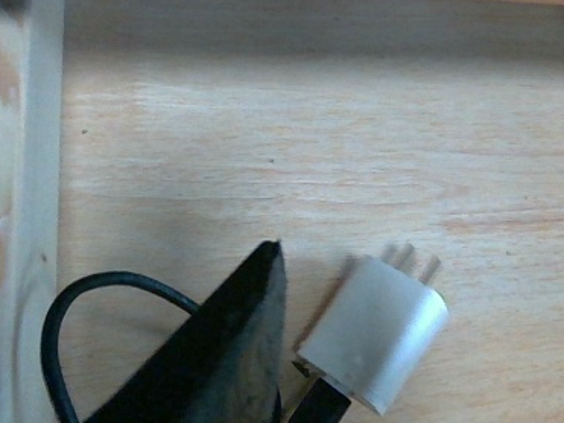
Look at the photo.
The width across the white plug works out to four centimetres.
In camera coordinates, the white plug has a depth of twenty-four centimetres.
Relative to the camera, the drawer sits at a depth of thirty-two centimetres.
